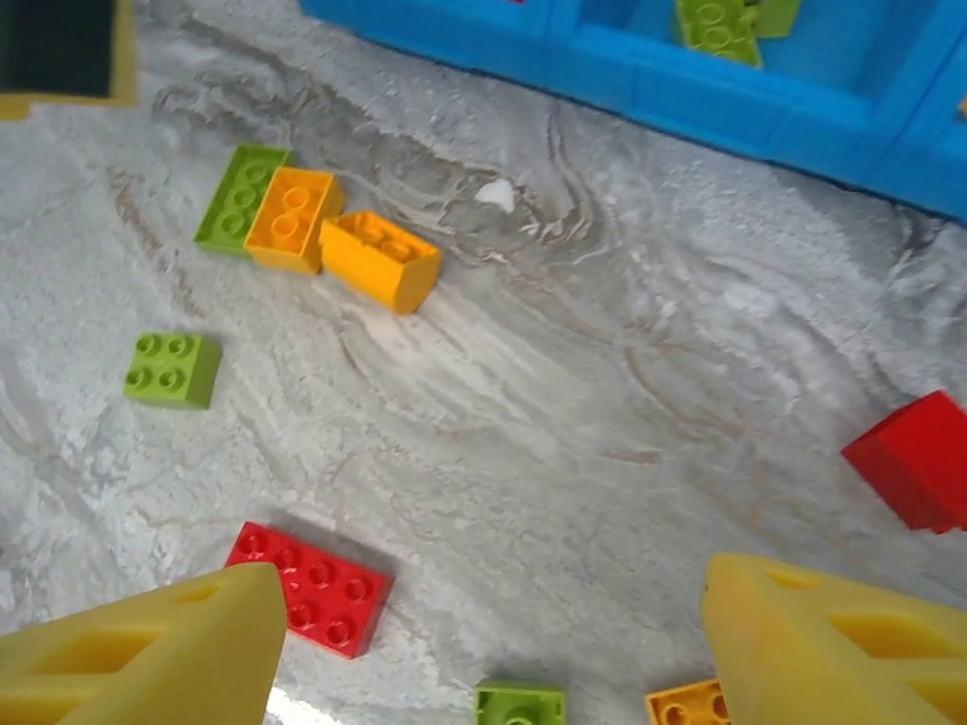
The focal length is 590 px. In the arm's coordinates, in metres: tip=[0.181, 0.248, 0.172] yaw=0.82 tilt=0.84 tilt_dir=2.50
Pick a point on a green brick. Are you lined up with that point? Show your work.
Green brick: at (173, 370)
Where the gripper would land if lowered vertically: (541, 599)
Offset right in the image ≈ -0.159 m
Offset up in the image ≈ 0.098 m
Image right, in the arm's axes = (cos(yaw), sin(yaw)) = (cos(0.82), sin(0.82)) = (0.682, 0.731)
Image up, in the arm's axes = (-sin(yaw), cos(yaw)) = (-0.731, 0.682)
Move = offset right * image right + offset up * image up = -0.159 * (0.682, 0.731) + 0.098 * (-0.731, 0.682) = (-0.180, -0.049) m
New position = tip + move = (0.181, 0.248) + (-0.180, -0.049) = (0.001, 0.199) m
Distance to move = sqrt((-0.180)^2 + (-0.049)^2) = 0.187 m
Lined up (within 0.02 m)? 0.187 >= 0.02, so no
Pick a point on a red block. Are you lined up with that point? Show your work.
Red block: at (911, 456)
Where the gripper would land if lowered vertically: (541, 599)
Offset right in the image ≈ 0.137 m
Offset up in the image ≈ 0.044 m
Image right, in the arm's axes = (cos(yaw), sin(yaw)) = (cos(0.82), sin(0.82)) = (0.682, 0.731)
Image up, in the arm's axes = (-sin(yaw), cos(yaw)) = (-0.731, 0.682)
Move = offset right * image right + offset up * image up = 0.137 * (0.682, 0.731) + 0.044 * (-0.731, 0.682) = (0.061, 0.130) m
New position = tip + move = (0.181, 0.248) + (0.061, 0.130) = (0.242, 0.378) m
Distance to move = sqrt(0.061^2 + 0.130^2) = 0.144 m
Lined up (within 0.02 m)? 0.144 >= 0.02, so no
